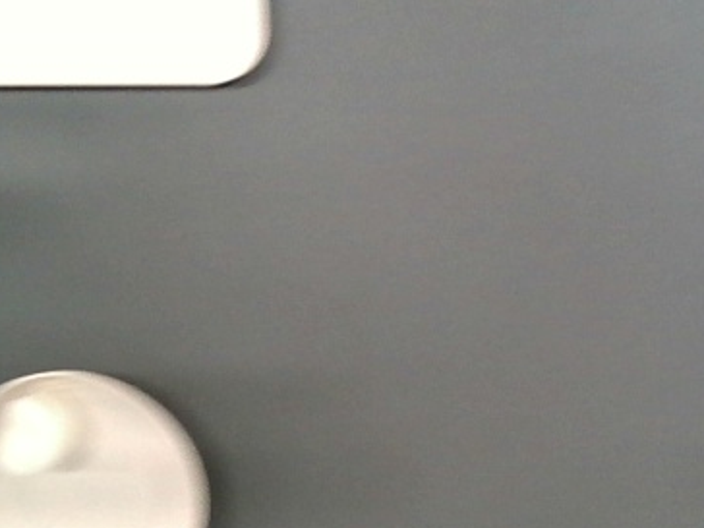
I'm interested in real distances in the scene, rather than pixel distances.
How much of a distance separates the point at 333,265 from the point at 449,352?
10.7 cm

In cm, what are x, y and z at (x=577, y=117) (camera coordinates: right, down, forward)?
(15.5, -10.1, 50.8)

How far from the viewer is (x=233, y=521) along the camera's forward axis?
0.600 m

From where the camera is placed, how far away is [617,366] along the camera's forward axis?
20.92 inches

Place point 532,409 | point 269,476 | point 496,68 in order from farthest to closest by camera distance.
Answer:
point 269,476, point 532,409, point 496,68

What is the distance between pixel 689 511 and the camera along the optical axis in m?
0.541

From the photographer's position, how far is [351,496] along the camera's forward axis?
58.0 cm

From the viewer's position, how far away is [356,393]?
0.566 metres

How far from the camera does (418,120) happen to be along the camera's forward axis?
52.5cm

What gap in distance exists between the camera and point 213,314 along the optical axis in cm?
57.3

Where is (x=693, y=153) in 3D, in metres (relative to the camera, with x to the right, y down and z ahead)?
(0.236, -0.077, 0.499)

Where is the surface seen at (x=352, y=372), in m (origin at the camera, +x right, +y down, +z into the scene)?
(0.001, 0.082, 0.563)

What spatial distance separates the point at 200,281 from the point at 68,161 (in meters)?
0.127

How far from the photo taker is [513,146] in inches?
20.38

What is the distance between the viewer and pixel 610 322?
52.7 cm

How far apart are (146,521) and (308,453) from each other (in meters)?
0.147

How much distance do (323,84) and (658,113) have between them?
231 mm

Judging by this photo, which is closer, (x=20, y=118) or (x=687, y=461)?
(x=687, y=461)

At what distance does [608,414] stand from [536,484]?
0.078m

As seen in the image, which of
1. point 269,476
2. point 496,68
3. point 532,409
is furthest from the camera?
point 269,476

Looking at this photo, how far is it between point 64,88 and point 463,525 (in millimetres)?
438

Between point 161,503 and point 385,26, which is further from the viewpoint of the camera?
point 161,503
